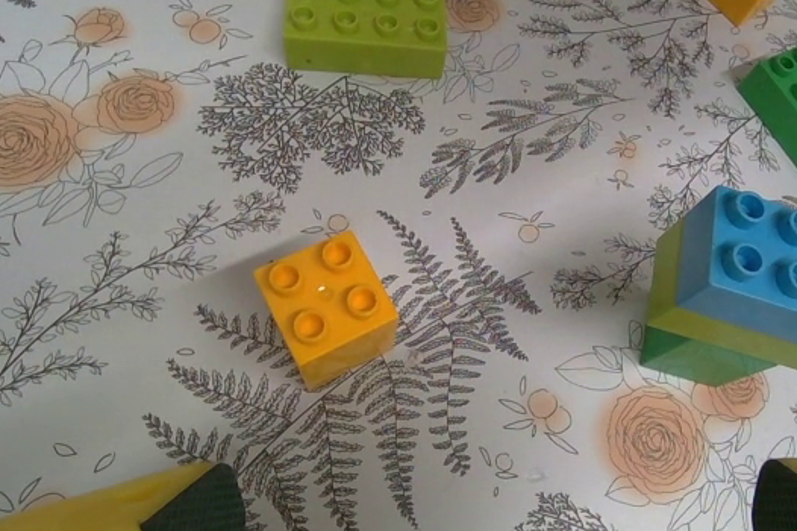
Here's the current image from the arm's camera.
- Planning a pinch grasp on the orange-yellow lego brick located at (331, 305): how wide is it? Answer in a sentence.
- I'd put it at 3.1 cm.
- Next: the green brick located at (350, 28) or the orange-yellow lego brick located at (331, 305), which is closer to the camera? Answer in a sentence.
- It looks like the orange-yellow lego brick is nearer.
